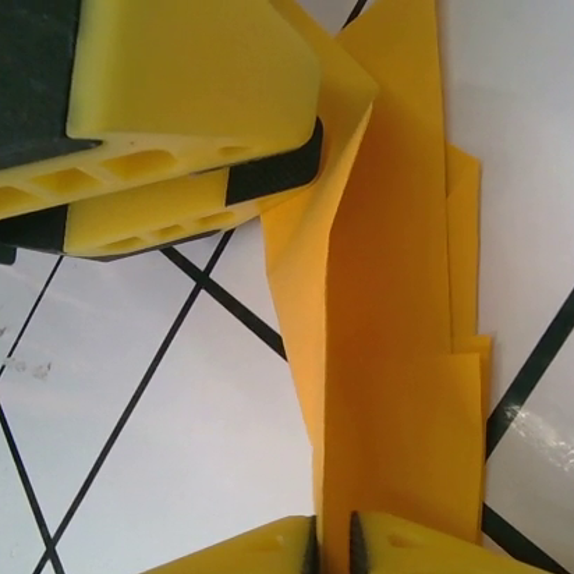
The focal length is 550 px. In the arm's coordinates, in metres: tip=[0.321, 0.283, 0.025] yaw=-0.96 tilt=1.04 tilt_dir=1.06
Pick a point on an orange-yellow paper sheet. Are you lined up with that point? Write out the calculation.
Orange-yellow paper sheet: at (372, 258)
Where the gripper would land, going straight down: (383, 547)
Error right in the image ~ 0.007 m
Error up in the image ~ 0.057 m
Image right, in the arm's axes = (cos(yaw), sin(yaw)) = (cos(-0.96), sin(-0.96)) = (0.574, -0.819)
Image up, in the arm's axes = (-sin(yaw), cos(yaw)) = (0.819, 0.574)
Move = error right * image right + error up * image up = 0.007 * (0.574, -0.819) + 0.057 * (0.819, 0.574) = (0.051, 0.027) m
Goal = tip + move = (0.321, 0.283) + (0.051, 0.027) = (0.372, 0.310) m
Distance to move = sqrt(0.051**2 + 0.027**2) = 0.058 m
Lined up (within 0.02 m)? 0.058 >= 0.02, so no
